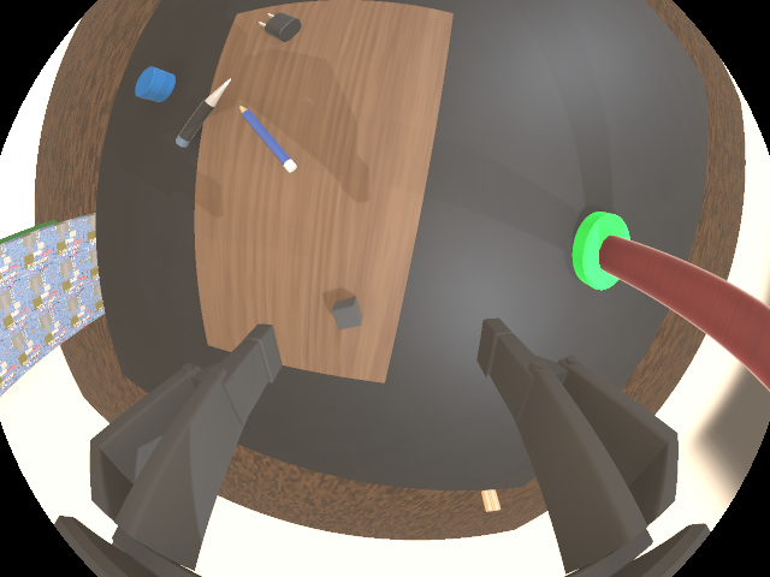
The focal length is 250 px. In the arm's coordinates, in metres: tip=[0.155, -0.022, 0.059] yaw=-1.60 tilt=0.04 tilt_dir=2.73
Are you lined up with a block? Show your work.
Block: at (347, 313)
Where the gripper would land: (382, 270)
Offset right in the picture: about -0.032 m
Offset up in the picture: about -0.032 m
Picture right, in the arm's axes = (cos(yaw), sin(yaw)) = (cos(-1.60), sin(-1.60)) = (-0.029, -1.000)
Picture up, in the arm's axes = (-sin(yaw), cos(yaw)) = (1.000, -0.029)
Move = offset right * picture right + offset up * picture up = -0.032 * (-0.029, -1.000) + (-0.032) * (1.000, -0.029) = (-0.031, 0.033) m
Target = tip + move = (0.155, -0.022) + (-0.031, 0.033) = (0.124, 0.011) m
Length of the move = sqrt((-0.031)^2 + 0.033^2) = 0.045 m
Lined up (within 0.02 m)? 0.045 >= 0.02, so no
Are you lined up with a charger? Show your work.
Charger: at (282, 27)
Where the gripper would land: (382, 270)
Offset right in the picture: about -0.083 m
Offset up in the picture: about 0.247 m
Picture right, in the arm's axes = (cos(yaw), sin(yaw)) = (cos(-1.60), sin(-1.60)) = (-0.029, -1.000)
Picture up, in the arm's axes = (-sin(yaw), cos(yaw)) = (1.000, -0.029)
Move = offset right * picture right + offset up * picture up = -0.083 * (-0.029, -1.000) + 0.247 * (1.000, -0.029) = (0.249, 0.076) m
Target = tip + move = (0.155, -0.022) + (0.249, 0.076) = (0.404, 0.054) m
Length of the move = sqrt(0.249^2 + 0.076^2) = 0.260 m
Lined up (within 0.02 m)? 0.260 >= 0.02, so no
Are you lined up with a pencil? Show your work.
Pencil: at (268, 140)
Where the gripper would land: (382, 270)
Offset right in the picture: about -0.097 m
Offset up in the picture: about 0.130 m
Picture right, in the arm's axes = (cos(yaw), sin(yaw)) = (cos(-1.60), sin(-1.60)) = (-0.029, -1.000)
Picture up, in the arm's axes = (-sin(yaw), cos(yaw)) = (1.000, -0.029)
Move = offset right * picture right + offset up * picture up = -0.097 * (-0.029, -1.000) + 0.130 * (1.000, -0.029) = (0.133, 0.093) m
Target = tip + move = (0.155, -0.022) + (0.133, 0.093) = (0.288, 0.071) m
Length of the move = sqrt(0.133^2 + 0.093^2) = 0.162 m
Lined up (within 0.02 m)? 0.162 >= 0.02, so no
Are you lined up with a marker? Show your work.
Marker: at (200, 117)
Where the gripper would land: (382, 270)
Offset right in the picture: about -0.176 m
Offset up in the picture: about 0.175 m
Picture right, in the arm's axes = (cos(yaw), sin(yaw)) = (cos(-1.60), sin(-1.60)) = (-0.029, -1.000)
Picture up, in the arm's axes = (-sin(yaw), cos(yaw)) = (1.000, -0.029)
Move = offset right * picture right + offset up * picture up = -0.176 * (-0.029, -1.000) + 0.175 * (1.000, -0.029) = (0.180, 0.171) m
Target = tip + move = (0.155, -0.022) + (0.180, 0.171) = (0.335, 0.149) m
Length of the move = sqrt(0.180^2 + 0.171^2) = 0.248 m
Lined up (within 0.02 m)? 0.248 >= 0.02, so no
